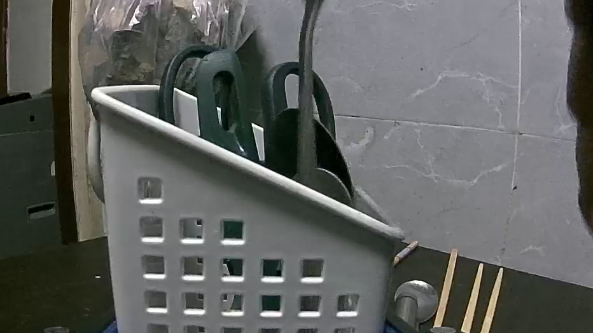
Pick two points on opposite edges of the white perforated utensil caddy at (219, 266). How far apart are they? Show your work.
Actual size: about 6.6 cm
Endpoints: (110, 267), (391, 266)
Size in pixels = sqrt((391 - 110)^2 + (267 - 266)^2) = 281 px
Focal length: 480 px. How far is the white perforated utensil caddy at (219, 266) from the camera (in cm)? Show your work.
Distance = focal length * actual size / size in pixels = 480 * 6.6 / 281 = 11.3 cm
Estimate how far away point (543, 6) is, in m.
0.380
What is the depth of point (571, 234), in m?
0.398
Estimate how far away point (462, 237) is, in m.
0.488
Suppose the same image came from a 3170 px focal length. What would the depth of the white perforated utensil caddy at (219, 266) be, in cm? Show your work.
Distance = focal length * actual size / size in pixels = 3170 * 6.6 / 281 = 74.5 cm
